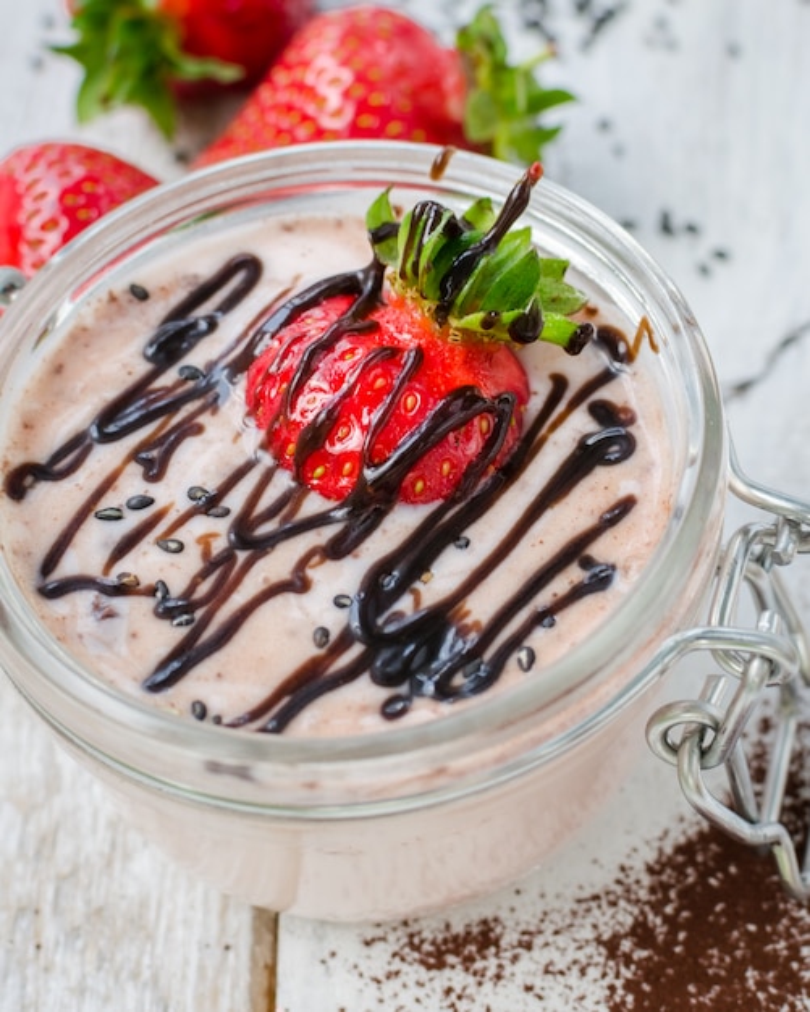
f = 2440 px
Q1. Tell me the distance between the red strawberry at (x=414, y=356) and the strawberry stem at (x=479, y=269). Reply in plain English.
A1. The red strawberry at (x=414, y=356) and the strawberry stem at (x=479, y=269) are 0.013 m apart.

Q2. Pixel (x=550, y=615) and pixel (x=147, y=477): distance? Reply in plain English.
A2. Measured in 3D, the distance from pixel (x=550, y=615) to pixel (x=147, y=477) is 0.054 m.

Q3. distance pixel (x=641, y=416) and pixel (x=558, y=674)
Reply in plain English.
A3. The segment joining pixel (x=641, y=416) and pixel (x=558, y=674) has a length of 0.047 m.

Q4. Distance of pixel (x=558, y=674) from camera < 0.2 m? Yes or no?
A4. No.

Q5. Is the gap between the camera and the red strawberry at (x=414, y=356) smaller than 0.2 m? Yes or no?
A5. No.

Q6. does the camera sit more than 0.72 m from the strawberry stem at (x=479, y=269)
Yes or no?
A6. No.

